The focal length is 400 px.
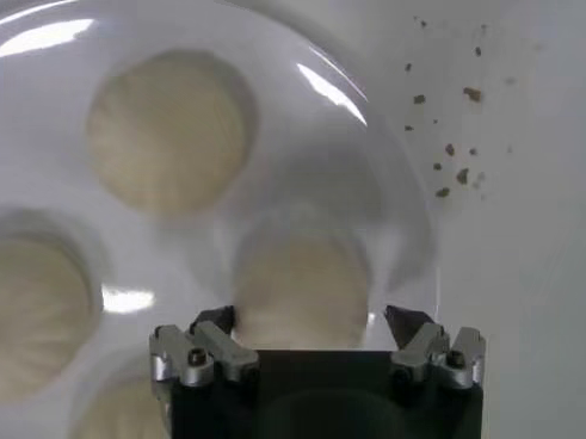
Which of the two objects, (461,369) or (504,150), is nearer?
(461,369)

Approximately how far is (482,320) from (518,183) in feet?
0.333

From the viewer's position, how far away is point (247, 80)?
8.94 inches

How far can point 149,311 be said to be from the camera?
0.229 meters

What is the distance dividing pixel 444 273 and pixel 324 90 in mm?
148

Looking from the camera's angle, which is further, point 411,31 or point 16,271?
point 411,31

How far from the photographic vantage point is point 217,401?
135 millimetres

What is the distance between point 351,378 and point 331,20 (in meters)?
0.211

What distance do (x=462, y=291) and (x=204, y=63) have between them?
223 mm

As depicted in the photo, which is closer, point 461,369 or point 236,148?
point 461,369

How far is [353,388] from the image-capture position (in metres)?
0.145

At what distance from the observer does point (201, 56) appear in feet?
0.719

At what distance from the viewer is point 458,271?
10.78 inches

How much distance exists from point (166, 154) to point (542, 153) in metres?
0.260

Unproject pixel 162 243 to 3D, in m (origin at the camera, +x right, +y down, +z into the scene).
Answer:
(-0.075, 0.014, 0.228)

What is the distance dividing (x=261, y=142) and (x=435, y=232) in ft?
0.432

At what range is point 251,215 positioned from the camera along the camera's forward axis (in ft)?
0.782

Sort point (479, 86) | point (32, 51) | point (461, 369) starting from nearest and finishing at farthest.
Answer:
point (461, 369), point (32, 51), point (479, 86)

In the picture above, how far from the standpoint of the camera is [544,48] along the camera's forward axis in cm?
28.3

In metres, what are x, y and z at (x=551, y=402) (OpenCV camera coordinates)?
(0.196, 0.138, 0.294)

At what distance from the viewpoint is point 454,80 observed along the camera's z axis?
0.269 metres

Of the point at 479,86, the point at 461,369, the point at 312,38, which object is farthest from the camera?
the point at 479,86

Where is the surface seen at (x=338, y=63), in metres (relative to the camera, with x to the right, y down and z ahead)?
(0.029, -0.099, 0.251)
